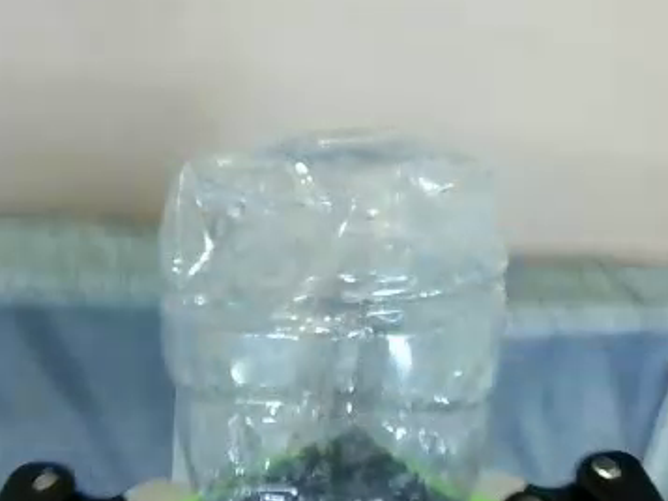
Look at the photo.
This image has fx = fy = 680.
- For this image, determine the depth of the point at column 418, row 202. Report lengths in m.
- 0.123 m.
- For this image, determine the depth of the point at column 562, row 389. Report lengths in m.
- 0.404 m.
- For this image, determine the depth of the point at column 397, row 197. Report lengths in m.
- 0.122 m.
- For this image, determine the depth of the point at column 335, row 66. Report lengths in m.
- 0.317 m.
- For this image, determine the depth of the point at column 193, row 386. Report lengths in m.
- 0.119 m.
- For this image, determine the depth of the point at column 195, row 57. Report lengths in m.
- 0.300 m.
